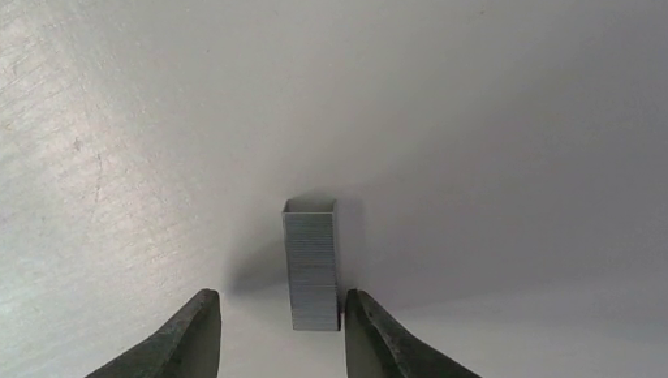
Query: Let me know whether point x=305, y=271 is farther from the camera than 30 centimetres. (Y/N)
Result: N
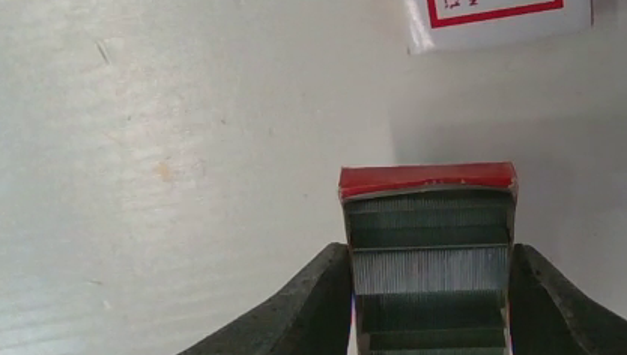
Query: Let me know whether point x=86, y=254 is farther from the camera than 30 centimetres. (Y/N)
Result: N
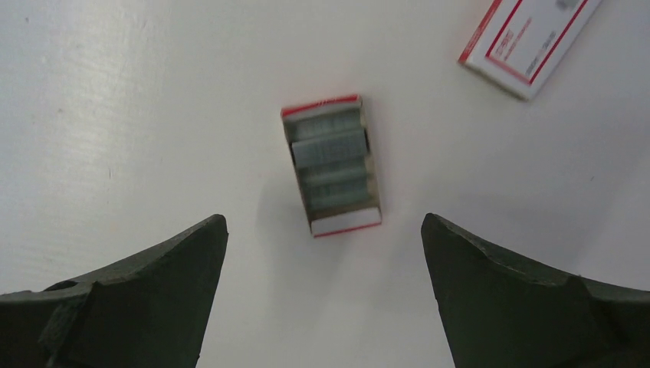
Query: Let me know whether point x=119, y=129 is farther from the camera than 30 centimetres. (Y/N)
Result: N
